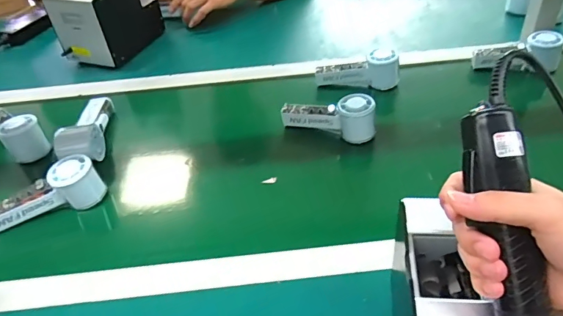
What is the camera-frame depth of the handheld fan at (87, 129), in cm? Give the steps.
Edge pixels: (95, 98), (96, 161)
Physical size across the view ≈ 10.3 cm
Apparent size = √((96 − 95)² + (161 − 98)²) = 63 px
Focal length ≈ 440 px
Depth = focal length × physical size / apparent size = 440 × 10.3 / 63 = 71.9 cm
